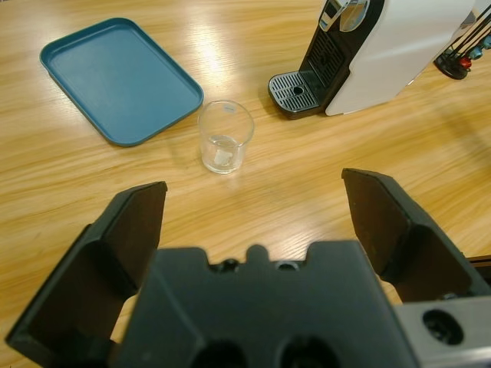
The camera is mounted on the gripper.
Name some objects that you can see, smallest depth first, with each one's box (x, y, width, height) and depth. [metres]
white coffee machine: [269, 0, 206, 119], 0.304 m
clear glass cup: [198, 100, 56, 74], 0.368 m
blue tray: [40, 18, 163, 128], 0.372 m

